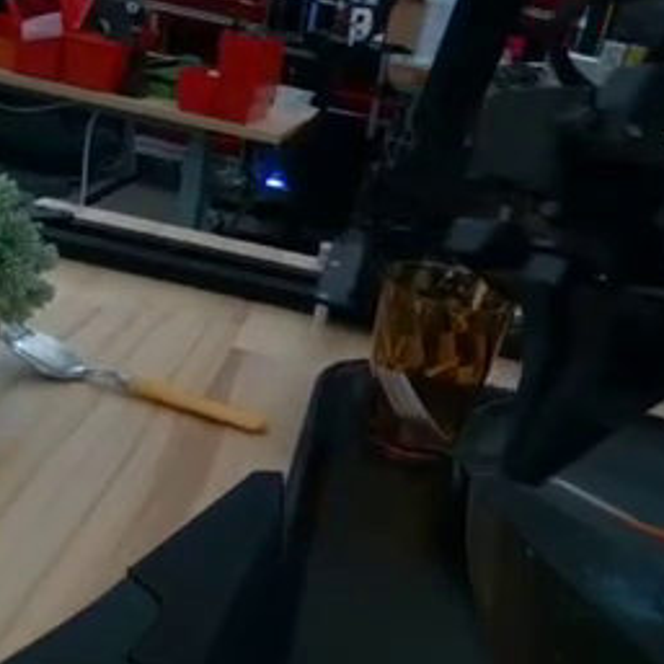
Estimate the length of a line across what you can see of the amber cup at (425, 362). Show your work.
Physical span: about 7.4 cm
Edges: (372, 353), (486, 373)
Apparent span = sqrt((486 - 372)^2 + (373 - 353)^2) = 116 px
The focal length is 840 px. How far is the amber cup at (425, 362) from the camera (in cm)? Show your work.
Depth = focal length * physical span / apparent span = 840 * 7.4 / 116 = 53.6 cm
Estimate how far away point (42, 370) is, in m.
0.564
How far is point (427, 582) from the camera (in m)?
0.437
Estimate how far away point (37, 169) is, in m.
3.359
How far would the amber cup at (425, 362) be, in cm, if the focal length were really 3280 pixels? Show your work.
Depth = focal length * physical span / apparent span = 3280 * 7.4 / 116 = 209.2 cm
